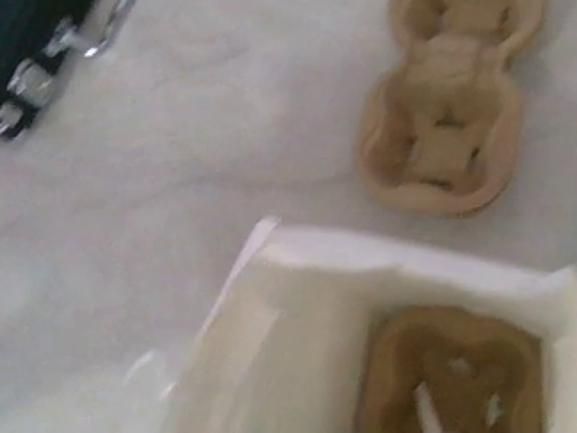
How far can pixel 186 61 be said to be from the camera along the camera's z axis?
609 mm

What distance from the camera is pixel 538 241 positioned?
1.533ft

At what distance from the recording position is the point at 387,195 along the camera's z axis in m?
0.46

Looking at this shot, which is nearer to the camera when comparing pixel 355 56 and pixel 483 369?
pixel 483 369

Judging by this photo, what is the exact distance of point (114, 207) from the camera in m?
0.59

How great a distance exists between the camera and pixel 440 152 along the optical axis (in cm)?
49.2

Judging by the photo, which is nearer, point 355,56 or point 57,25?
point 355,56

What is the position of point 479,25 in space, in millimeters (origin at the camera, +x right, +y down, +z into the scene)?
(140, -139, 511)

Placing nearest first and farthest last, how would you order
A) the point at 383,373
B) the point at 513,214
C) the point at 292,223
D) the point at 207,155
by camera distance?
the point at 383,373 < the point at 513,214 < the point at 292,223 < the point at 207,155

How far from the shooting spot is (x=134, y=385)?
53.7 cm

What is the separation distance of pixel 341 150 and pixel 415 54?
95mm

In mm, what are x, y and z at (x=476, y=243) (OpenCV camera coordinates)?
(130, 19, 481)

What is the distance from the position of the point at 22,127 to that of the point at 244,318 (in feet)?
1.44

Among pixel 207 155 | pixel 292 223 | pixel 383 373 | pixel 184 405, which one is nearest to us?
pixel 184 405

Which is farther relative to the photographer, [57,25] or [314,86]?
[57,25]

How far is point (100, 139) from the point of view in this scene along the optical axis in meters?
0.62

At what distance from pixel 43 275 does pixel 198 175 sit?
0.521 feet

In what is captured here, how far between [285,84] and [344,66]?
1.96 inches

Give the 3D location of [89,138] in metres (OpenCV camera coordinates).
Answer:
(-0.173, -0.068, 0.620)

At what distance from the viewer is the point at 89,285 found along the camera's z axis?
0.57 meters

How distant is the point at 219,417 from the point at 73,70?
0.46 m

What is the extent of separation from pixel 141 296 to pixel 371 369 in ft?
0.69

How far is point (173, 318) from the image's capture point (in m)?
0.54
